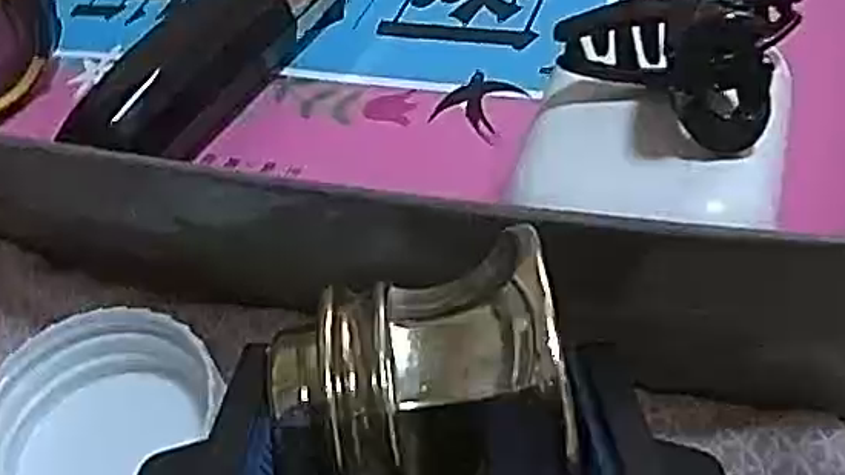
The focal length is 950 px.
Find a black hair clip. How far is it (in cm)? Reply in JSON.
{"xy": [695, 46], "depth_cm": 13.6}
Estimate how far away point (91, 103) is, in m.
0.180
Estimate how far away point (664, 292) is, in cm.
12.4
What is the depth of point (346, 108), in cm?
19.9
